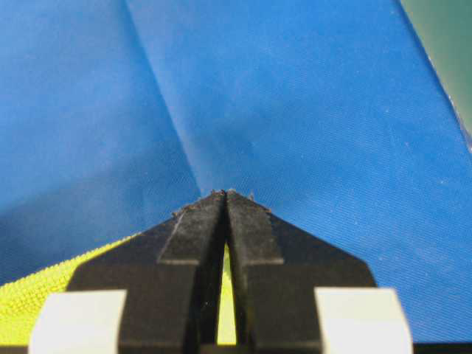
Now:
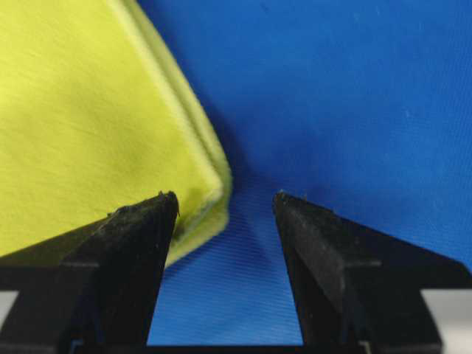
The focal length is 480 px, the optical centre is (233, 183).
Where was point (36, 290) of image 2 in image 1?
on the gripper
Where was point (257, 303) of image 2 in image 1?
out of view
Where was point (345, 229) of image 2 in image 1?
on the gripper
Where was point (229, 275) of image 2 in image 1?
out of view
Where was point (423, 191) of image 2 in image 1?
out of view
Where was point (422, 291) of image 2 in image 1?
on the gripper
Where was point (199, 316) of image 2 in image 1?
out of view
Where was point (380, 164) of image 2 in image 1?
out of view
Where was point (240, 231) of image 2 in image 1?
out of view
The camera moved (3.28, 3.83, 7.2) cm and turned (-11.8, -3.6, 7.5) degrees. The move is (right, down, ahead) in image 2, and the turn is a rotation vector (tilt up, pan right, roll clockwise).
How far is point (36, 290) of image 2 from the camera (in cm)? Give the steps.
Same point in image 1: it moves with the camera, so can't triangulate
Depth: about 7.4 cm
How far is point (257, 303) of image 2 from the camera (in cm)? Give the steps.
Same point in image 1: out of view, so can't triangulate
Depth: about 17.7 cm
